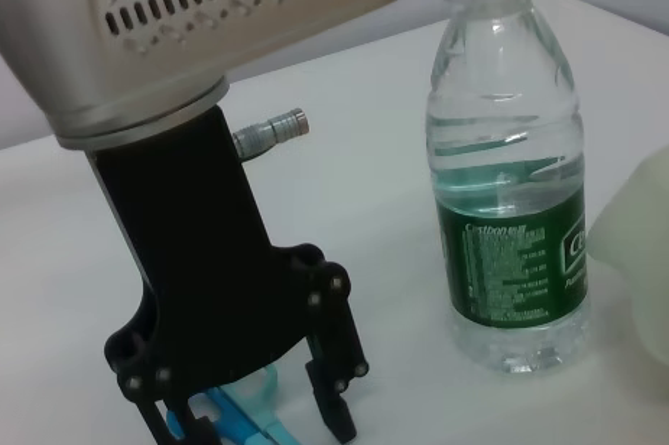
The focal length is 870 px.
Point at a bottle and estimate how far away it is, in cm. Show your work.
Position in the image: (510, 171)
Edges: (426, 153), (582, 145)
Size in the image = sqrt((582 - 426)**2 + (153 - 145)**2) = 156 px
Actual size ~ 5.8 cm
Distance = focal length * actual size / size in the image = 870 * 5.8 / 156 = 32.3 cm
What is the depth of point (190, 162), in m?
0.253
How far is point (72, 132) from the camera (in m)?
0.227
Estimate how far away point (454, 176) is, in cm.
33.1
